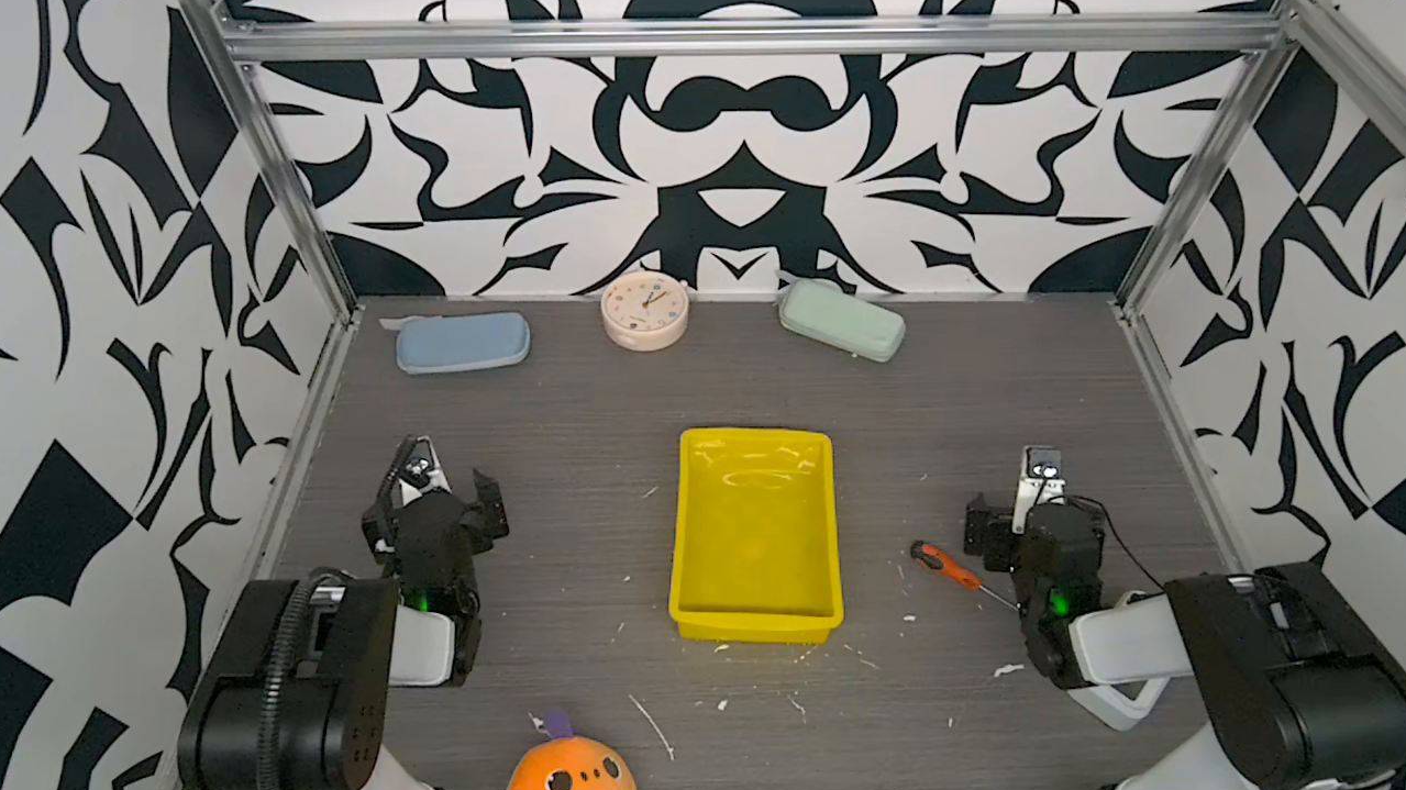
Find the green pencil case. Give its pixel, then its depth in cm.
(820, 310), 119.5 cm
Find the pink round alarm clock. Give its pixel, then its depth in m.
(644, 313), 1.183 m
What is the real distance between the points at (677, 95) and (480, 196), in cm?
31.5
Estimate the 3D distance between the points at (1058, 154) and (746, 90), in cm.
42.6
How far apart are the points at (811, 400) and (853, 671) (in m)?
0.37
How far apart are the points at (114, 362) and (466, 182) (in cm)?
48.2
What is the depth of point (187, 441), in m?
0.92
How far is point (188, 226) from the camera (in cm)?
92.8
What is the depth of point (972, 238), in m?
1.21
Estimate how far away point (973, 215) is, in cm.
117.9
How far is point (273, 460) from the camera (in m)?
1.11
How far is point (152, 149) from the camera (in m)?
0.87
